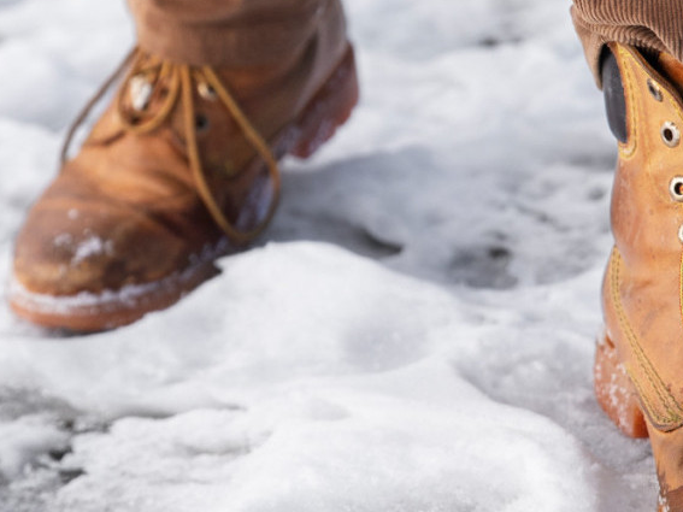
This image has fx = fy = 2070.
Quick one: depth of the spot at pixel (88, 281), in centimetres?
106.6 centimeters
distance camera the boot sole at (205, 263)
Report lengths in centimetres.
111.1 centimeters
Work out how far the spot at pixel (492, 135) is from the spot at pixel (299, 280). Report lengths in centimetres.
21.2 centimeters
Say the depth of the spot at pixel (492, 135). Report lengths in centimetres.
124.9 centimeters
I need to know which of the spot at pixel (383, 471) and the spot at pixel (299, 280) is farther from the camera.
The spot at pixel (299, 280)
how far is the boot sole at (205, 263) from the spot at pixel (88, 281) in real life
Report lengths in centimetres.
7.0 centimeters
